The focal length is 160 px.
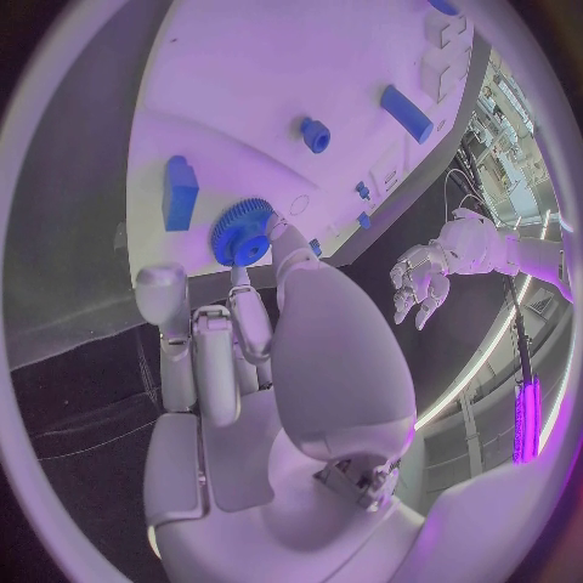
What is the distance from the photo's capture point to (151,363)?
1.538 feet

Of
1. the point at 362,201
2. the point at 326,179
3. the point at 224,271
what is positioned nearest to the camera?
the point at 326,179

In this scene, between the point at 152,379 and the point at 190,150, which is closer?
the point at 190,150

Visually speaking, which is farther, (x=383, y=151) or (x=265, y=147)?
(x=383, y=151)

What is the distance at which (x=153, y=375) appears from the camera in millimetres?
463

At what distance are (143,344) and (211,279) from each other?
0.557 m

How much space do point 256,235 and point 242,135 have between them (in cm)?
6.1

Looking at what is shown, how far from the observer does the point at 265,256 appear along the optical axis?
0.668 ft

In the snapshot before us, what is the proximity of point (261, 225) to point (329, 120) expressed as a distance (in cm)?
7.7

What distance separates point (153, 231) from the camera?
8.4 cm

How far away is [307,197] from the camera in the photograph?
15.5cm

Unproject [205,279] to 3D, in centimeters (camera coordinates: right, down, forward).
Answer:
(-9.1, -1.0, 17.4)

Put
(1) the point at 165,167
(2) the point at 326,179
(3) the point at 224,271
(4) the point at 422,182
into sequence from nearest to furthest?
(1) the point at 165,167, (2) the point at 326,179, (3) the point at 224,271, (4) the point at 422,182

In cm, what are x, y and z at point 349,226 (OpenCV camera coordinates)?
(12.5, -10.2, 30.1)

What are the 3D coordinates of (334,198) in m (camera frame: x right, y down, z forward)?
(0.060, -0.091, 0.184)

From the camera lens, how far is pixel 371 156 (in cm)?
14.8

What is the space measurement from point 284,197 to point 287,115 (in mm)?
72

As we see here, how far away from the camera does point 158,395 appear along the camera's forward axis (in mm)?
456

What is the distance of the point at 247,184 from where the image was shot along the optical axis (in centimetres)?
10.3

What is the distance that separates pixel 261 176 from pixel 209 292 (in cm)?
14.1

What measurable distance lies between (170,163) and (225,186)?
0.133 ft

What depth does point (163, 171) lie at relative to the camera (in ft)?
0.203

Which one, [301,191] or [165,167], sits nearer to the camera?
[165,167]
